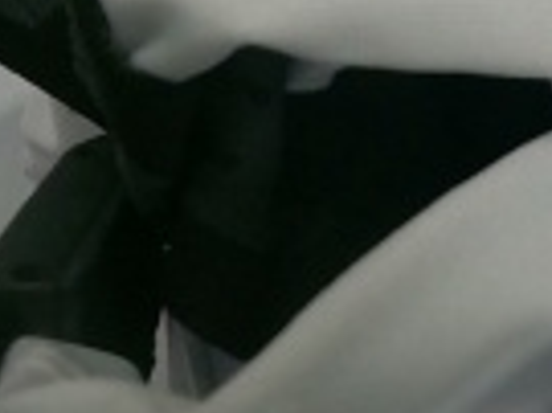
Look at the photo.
**Question:** Length of the straight line joining the spot at 247,14 and the spot at 386,406?
A: 3.5 cm
B: 1.6 cm
**Answer:** A

**Question:** Say the depth of the spot at 292,394.
A: 4.3 cm
B: 7.0 cm
**Answer:** B

**Question:** If I'm looking through this camera, how far away is the spot at 378,132?
A: 9.3 cm
B: 14.7 cm
C: 23.3 cm
**Answer:** A

**Question:** Is the camera closer to the spot at 382,100 than to the spot at 386,406?
A: No
B: Yes
**Answer:** A

**Question:** Depth to the spot at 545,30, please.
A: 7.7 cm
B: 5.0 cm
C: 3.3 cm
D: 11.8 cm
**Answer:** A

**Question:** From where this photo was taken, how far away is the spot at 247,14?
A: 16.9 cm
B: 1.6 cm
C: 7.7 cm
D: 3.5 cm
**Answer:** C

**Question:** If you measured straight from the spot at 545,30 to the spot at 292,394 with a ruler, what would you get?
A: 3.8 cm
B: 6.8 cm
**Answer:** A

**Question:** What's the camera depth reading for the spot at 415,247?
A: 7.4 cm
B: 11.0 cm
**Answer:** A

